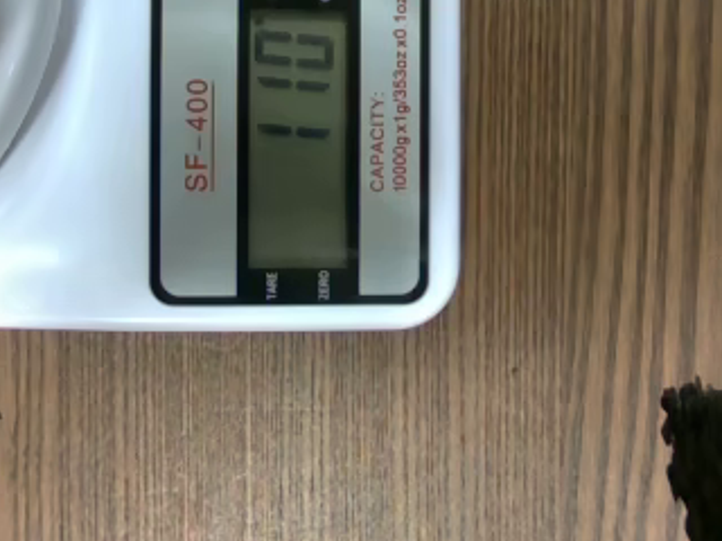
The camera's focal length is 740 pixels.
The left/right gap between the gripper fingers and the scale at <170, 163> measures 35 millimeters left.
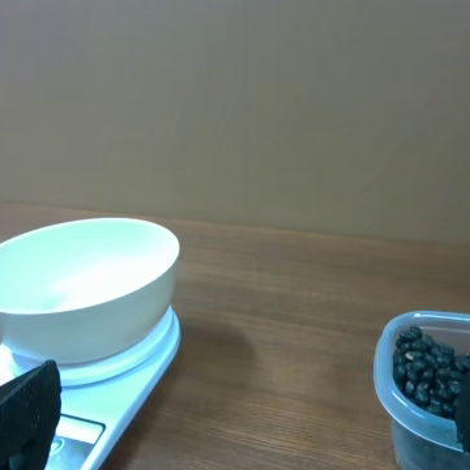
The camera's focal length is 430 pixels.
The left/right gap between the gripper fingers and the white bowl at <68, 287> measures 190 millimeters left.
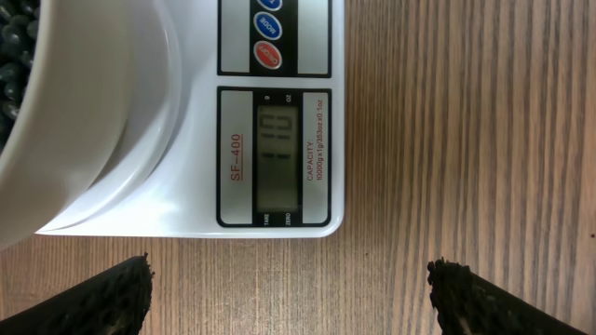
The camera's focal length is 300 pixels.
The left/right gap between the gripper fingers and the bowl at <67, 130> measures 60 millimeters left.
